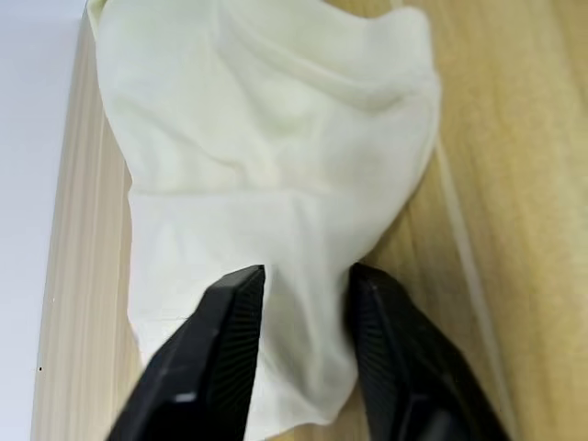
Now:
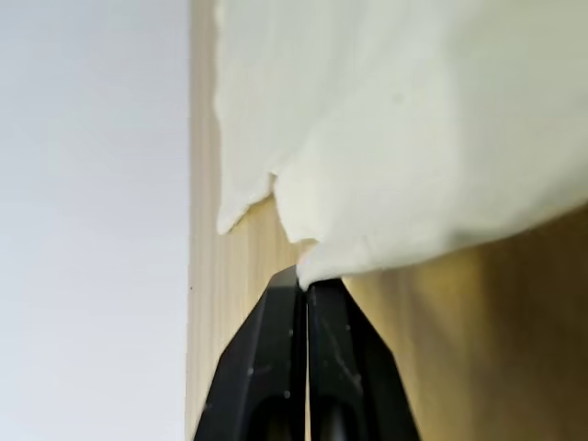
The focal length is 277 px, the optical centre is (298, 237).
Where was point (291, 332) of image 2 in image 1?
on the gripper
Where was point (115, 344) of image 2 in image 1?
out of view
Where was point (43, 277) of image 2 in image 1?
out of view
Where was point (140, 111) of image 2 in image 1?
out of view
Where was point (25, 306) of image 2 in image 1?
out of view
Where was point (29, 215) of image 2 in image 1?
out of view
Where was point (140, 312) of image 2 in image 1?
out of view
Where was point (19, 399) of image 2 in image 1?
out of view
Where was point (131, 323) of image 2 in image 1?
out of view
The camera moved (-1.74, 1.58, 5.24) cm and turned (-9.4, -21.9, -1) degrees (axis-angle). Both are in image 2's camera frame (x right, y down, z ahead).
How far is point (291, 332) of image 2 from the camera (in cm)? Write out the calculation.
Match in image 1: it moves with the camera, so can't triangulate
Depth by eye ≈ 6.4 cm
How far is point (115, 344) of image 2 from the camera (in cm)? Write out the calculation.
Match in image 1: out of view, so can't triangulate
Depth by eye ≈ 51.9 cm
